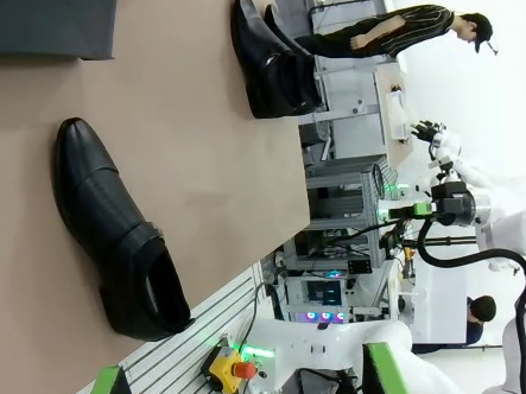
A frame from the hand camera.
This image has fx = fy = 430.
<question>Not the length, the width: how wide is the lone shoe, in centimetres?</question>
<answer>7.7 centimetres</answer>
